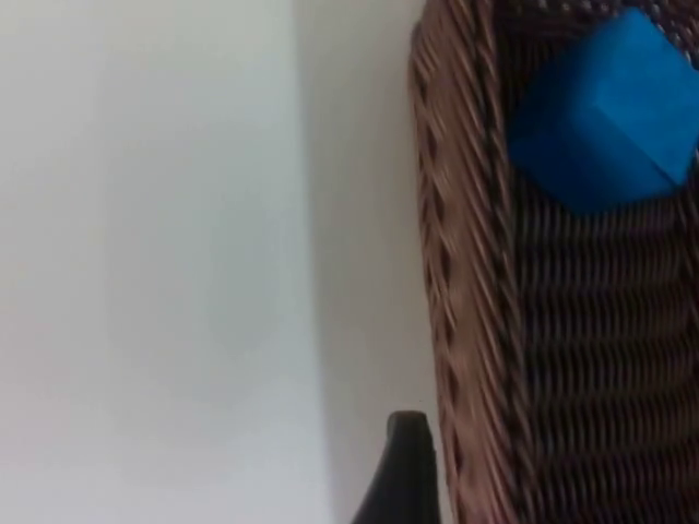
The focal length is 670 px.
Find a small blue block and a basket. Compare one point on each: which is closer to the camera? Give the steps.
Small blue block: at (605, 128), depth: about 23.1 cm
Basket: at (564, 319), depth: about 28.0 cm
Compare the depths: 23.1 < 28.0
Closer: small blue block
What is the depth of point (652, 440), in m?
0.29
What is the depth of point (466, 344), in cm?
21.0
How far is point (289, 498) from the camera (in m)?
0.23
